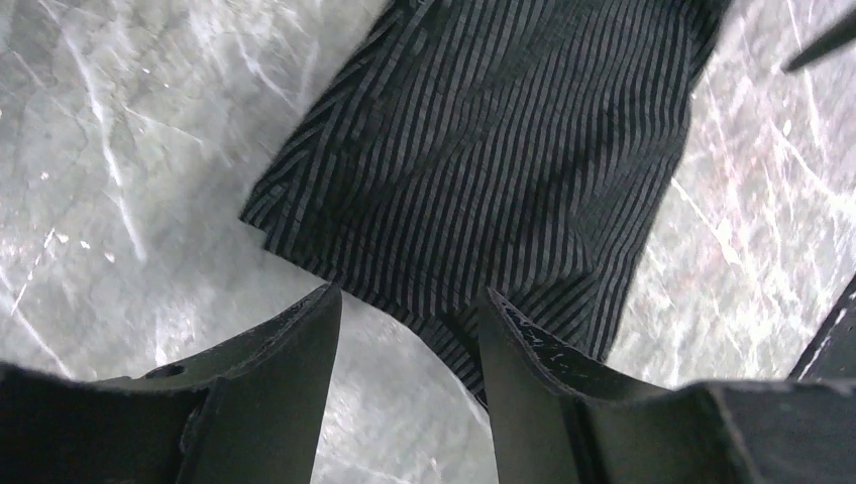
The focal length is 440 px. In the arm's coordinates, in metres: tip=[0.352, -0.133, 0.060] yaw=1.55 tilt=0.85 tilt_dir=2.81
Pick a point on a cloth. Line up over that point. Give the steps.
Cloth: pixel (467, 175)
Going straight down, the gripper lands at: (383, 277)
Error right in the picture ~ 0.036 m
Error up in the picture ~ 0.044 m
Picture right, in the arm's axes = (cos(yaw), sin(yaw)) = (cos(1.55), sin(1.55)) = (0.021, 1.000)
Picture up, in the arm's axes = (-sin(yaw), cos(yaw)) = (-1.000, 0.021)
Move = error right * picture right + error up * picture up = 0.036 * (0.021, 1.000) + 0.044 * (-1.000, 0.021) = (-0.043, 0.037) m
New position = tip + move = (0.352, -0.133) + (-0.043, 0.037) = (0.309, -0.096) m
Distance to move = sqrt((-0.043)**2 + 0.037**2) = 0.057 m
Lined up already (within 0.02 m)? 0.057 >= 0.02, so no
